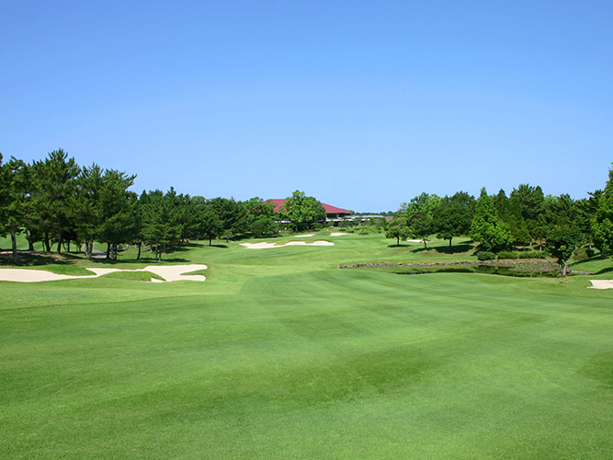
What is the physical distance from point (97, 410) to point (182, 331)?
645cm

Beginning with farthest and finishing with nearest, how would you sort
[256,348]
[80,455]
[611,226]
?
1. [611,226]
2. [256,348]
3. [80,455]

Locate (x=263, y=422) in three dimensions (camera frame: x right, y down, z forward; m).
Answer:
(-0.72, 3.28, 7.25)

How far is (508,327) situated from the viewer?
15.6 meters

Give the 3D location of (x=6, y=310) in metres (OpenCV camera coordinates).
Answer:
(-11.04, 2.98, 16.34)

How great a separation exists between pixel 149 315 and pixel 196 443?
11.0 meters

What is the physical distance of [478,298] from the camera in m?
24.9

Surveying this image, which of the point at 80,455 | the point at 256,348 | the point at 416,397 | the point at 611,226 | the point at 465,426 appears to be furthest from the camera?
the point at 611,226

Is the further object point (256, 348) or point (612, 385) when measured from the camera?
point (256, 348)

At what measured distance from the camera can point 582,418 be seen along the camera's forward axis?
7.55 m

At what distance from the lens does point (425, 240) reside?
74.8 metres

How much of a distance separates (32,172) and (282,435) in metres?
49.7

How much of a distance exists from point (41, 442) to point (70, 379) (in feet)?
9.39

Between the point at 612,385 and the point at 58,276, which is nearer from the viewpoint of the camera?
the point at 612,385

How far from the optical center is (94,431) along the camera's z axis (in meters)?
6.68

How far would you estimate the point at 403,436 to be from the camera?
270 inches

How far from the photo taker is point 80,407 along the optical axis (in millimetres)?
7602

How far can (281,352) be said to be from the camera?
11.8 m

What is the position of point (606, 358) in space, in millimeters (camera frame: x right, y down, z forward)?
(8293, 3552, 11248)

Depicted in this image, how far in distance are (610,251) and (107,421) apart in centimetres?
4781

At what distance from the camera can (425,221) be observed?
223ft

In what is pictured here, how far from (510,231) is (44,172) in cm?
6017

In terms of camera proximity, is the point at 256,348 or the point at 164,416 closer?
the point at 164,416
